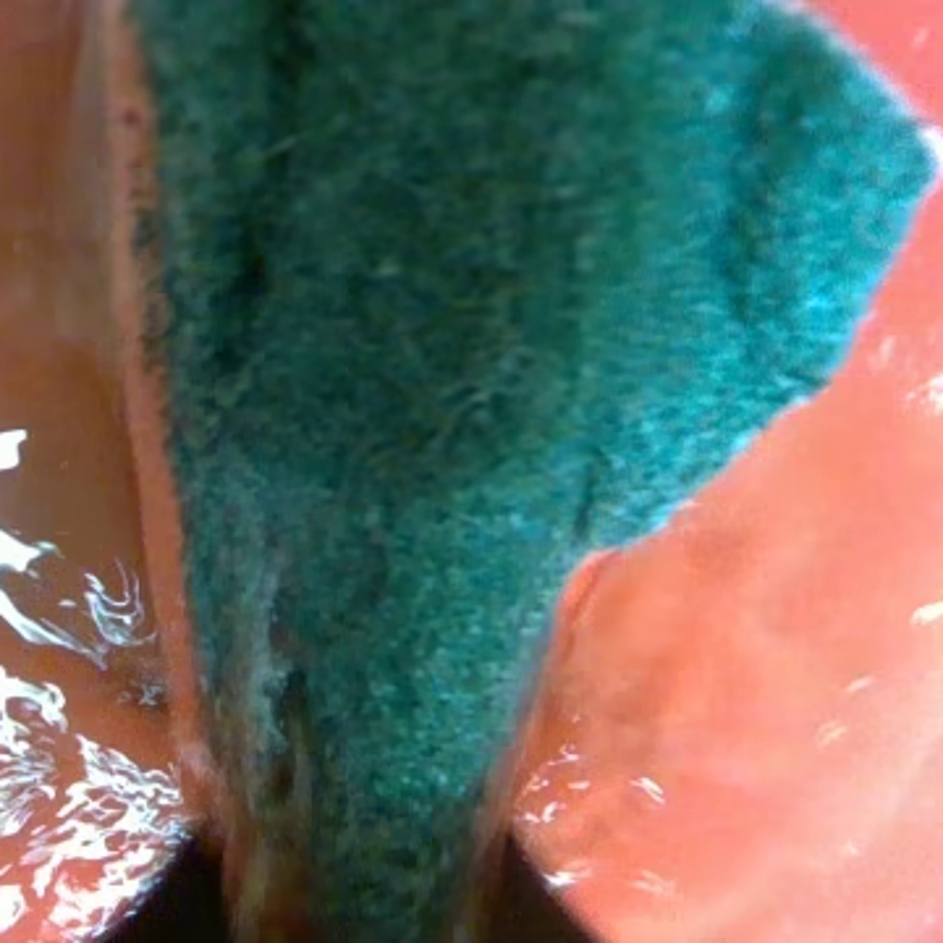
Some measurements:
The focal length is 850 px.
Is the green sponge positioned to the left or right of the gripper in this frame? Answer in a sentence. Relative to the end effector, the green sponge falls on the right.
